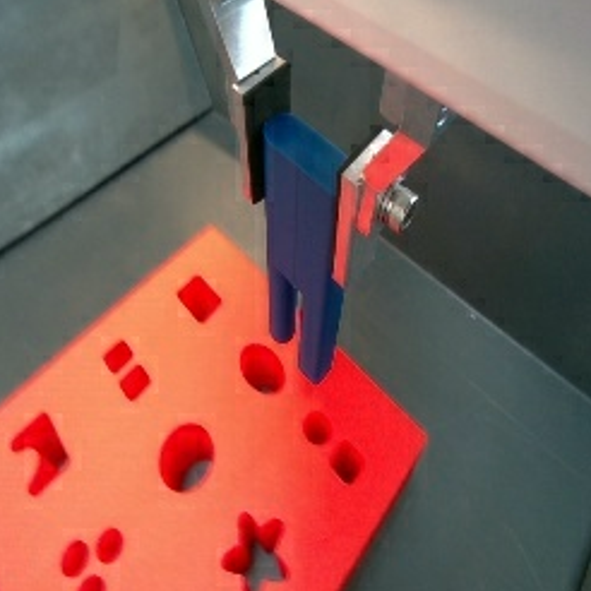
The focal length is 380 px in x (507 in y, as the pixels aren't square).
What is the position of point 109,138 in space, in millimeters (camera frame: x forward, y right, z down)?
(471, -238, -151)

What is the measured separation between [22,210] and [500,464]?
1.701ft

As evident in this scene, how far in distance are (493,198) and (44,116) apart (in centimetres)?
48.8

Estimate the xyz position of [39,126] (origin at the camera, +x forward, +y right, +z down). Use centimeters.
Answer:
(43.3, -30.3, -15.1)

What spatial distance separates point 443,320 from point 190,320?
0.750 ft

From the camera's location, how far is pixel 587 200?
25.8 centimetres

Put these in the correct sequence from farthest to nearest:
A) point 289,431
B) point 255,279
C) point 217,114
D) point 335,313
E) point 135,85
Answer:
point 217,114 → point 135,85 → point 255,279 → point 289,431 → point 335,313

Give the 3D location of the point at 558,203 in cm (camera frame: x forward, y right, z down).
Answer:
(27.2, 18.9, -5.0)

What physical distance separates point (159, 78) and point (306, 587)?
0.495 meters

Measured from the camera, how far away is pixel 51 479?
0.253 m

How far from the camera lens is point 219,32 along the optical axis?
120mm

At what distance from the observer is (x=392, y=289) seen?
373mm

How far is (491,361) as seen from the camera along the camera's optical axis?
331mm

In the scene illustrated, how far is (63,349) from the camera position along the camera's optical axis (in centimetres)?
34.8

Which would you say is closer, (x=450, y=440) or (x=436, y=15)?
(x=436, y=15)

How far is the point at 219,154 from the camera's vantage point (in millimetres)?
490

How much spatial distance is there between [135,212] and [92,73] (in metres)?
0.155

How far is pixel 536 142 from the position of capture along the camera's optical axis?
6.4cm

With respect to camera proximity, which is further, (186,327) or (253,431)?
(186,327)

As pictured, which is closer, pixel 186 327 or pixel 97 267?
pixel 186 327

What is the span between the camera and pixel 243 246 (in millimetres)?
409

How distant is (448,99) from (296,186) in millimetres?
66

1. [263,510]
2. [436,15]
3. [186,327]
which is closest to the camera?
[436,15]
